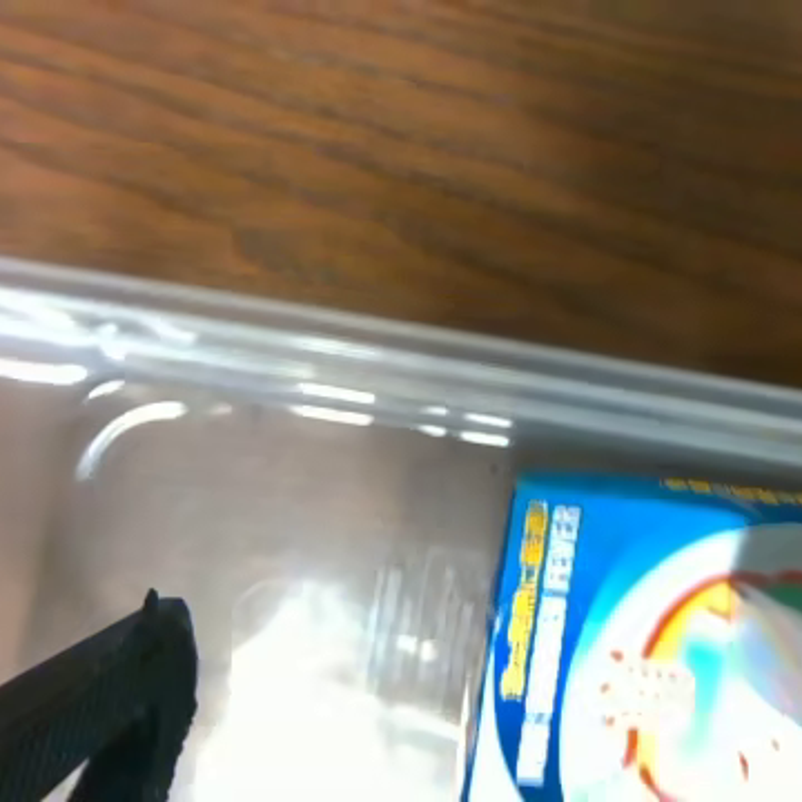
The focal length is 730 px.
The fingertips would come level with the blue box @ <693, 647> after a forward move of 5.5 cm.
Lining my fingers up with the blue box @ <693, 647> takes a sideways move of 4.2 cm right.
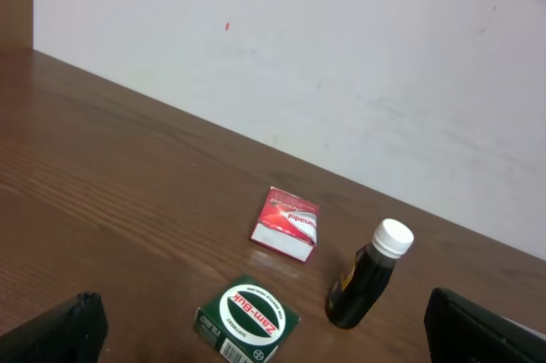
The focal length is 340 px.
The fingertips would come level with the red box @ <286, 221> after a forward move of 25.1 cm.
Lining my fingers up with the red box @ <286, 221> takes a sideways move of 3.0 cm right.
